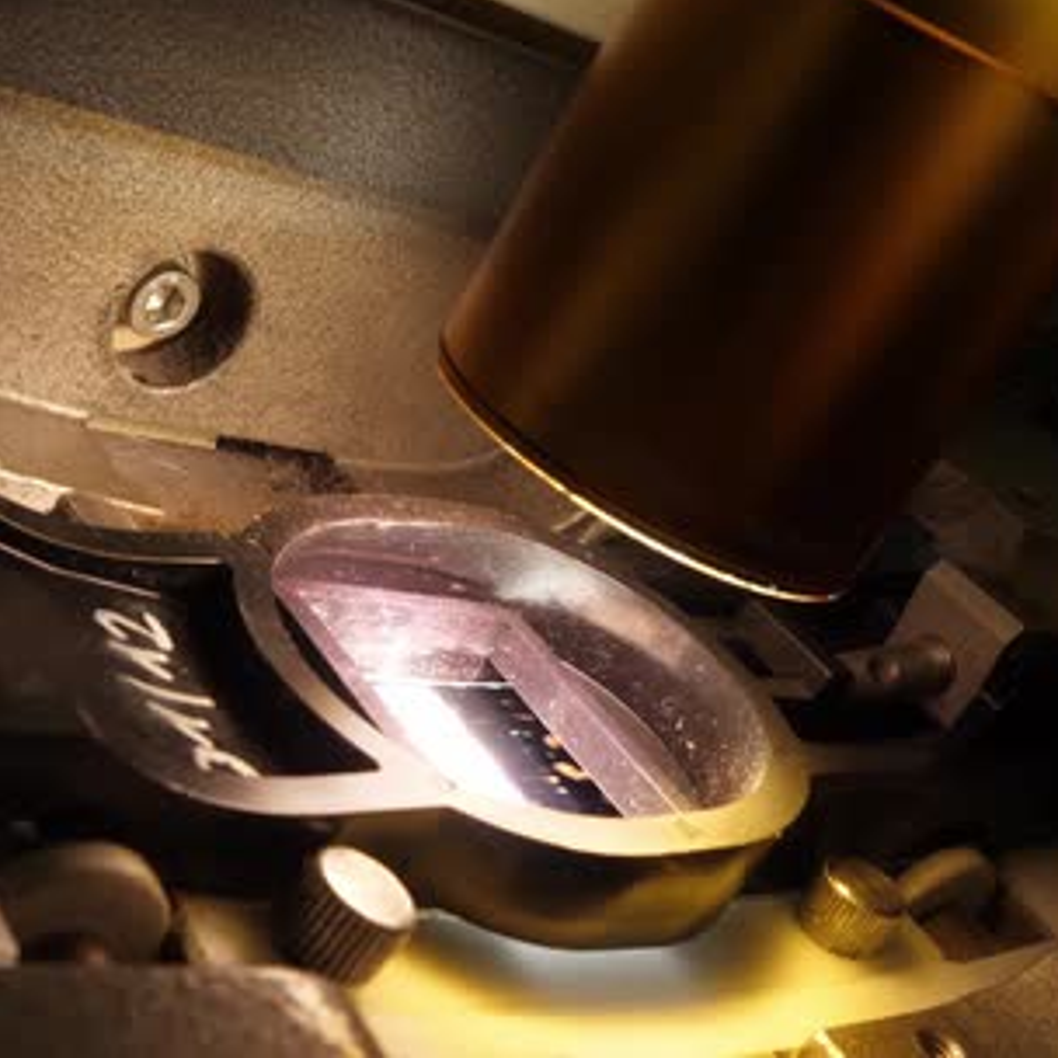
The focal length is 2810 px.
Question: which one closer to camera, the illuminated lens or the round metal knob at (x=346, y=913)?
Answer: The round metal knob is in front.

